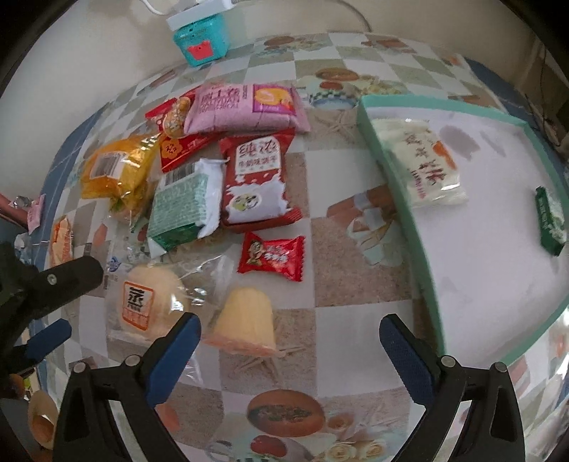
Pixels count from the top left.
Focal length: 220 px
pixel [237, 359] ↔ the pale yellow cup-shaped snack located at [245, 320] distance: 43 mm
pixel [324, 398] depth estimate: 116 mm
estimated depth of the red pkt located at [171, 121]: 153 mm
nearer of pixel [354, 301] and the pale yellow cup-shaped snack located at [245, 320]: the pale yellow cup-shaped snack located at [245, 320]
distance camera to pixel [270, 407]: 118 mm
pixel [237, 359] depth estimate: 130 mm
